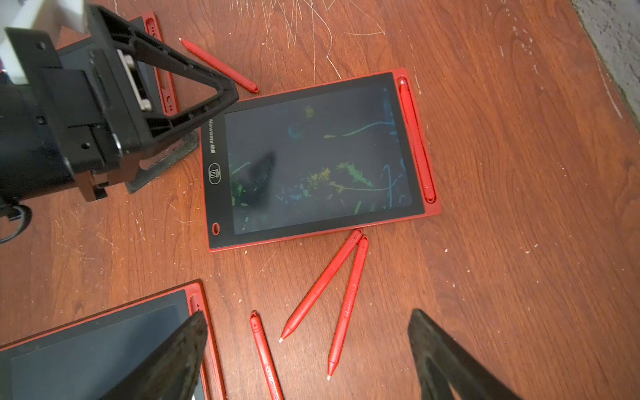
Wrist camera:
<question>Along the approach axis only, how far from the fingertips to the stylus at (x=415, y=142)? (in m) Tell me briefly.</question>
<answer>0.159 metres more.</answer>
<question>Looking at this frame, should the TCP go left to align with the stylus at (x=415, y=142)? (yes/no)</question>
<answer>no</answer>
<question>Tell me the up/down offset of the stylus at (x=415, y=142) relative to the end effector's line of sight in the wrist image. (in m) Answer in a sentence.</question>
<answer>Shift 0.035 metres up to line up.</answer>
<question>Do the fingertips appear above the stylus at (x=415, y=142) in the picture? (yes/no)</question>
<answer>No.</answer>
